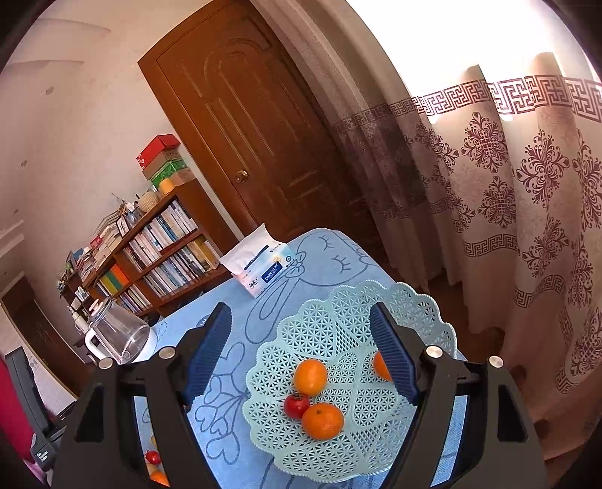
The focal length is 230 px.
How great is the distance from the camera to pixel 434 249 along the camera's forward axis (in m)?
0.915

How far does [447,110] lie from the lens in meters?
0.354

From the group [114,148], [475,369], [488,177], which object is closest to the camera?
[475,369]

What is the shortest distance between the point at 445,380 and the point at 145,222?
4.953 ft

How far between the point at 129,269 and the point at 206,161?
98.6 cm

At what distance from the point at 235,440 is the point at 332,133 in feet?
4.276

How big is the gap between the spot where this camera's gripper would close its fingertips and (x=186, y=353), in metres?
0.071

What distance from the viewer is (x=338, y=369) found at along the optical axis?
239 mm

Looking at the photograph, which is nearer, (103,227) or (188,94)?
(188,94)

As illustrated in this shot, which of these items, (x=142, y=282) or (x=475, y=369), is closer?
(x=475, y=369)

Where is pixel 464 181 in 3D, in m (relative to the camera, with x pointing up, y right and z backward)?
(0.153, 0.390, -0.428)

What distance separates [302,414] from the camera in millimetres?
189

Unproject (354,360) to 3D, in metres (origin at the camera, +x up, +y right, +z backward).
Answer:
(-0.131, 0.064, -0.238)

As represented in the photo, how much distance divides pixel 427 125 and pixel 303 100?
0.800 m

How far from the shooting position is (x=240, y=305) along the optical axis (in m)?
0.468

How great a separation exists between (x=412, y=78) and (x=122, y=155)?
5.580 ft

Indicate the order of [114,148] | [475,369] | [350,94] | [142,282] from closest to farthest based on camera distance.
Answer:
1. [475,369]
2. [350,94]
3. [114,148]
4. [142,282]

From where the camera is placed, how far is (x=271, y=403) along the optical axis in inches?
8.33

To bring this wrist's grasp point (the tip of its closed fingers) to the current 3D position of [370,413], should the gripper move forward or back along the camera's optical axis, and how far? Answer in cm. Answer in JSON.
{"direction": "forward", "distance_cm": 4.5}

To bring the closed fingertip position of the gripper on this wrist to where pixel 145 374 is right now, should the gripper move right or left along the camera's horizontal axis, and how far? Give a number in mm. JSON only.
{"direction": "left", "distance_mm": 54}

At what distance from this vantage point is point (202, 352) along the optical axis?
3.15 inches

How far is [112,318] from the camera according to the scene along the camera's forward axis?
0.441 metres

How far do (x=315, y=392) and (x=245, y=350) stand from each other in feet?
0.564

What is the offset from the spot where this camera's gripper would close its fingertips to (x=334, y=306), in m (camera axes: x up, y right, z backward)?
(-0.038, 0.044, -0.150)

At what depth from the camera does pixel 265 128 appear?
1.152 meters

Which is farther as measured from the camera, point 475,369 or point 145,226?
point 145,226

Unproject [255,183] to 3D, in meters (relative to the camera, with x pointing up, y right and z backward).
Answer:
(0.368, -0.250, -1.300)
